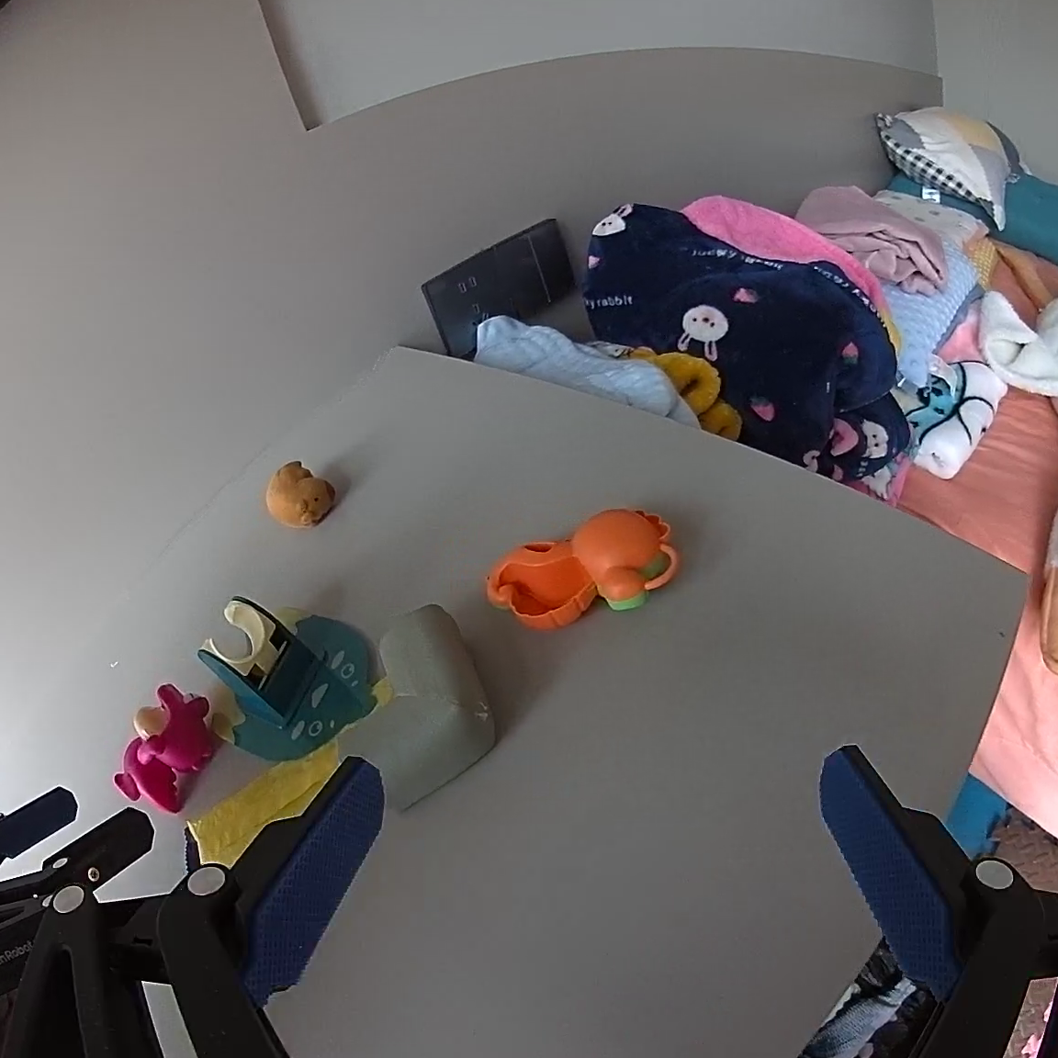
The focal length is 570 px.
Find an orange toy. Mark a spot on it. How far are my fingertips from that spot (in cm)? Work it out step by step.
Where the fingertips would meet: at (605, 759), depth ~ 12.9 cm
Orange toy: at (618, 556), depth ~ 21.7 cm
Forward = object depth - fingertip depth = 21.7 - 12.9 = 8.8 cm
Right of the fingertips ~ 0.6 cm
Down from the fingertips ~ -5.5 cm
Distance = sqrt(forward**2 + right**2 + down**2) = sqrt(8.8**2 + 0.6**2 + (-5.5)**2) = 10.4 cm
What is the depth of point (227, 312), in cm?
30.8
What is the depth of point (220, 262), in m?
0.282
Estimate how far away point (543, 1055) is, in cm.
14.0
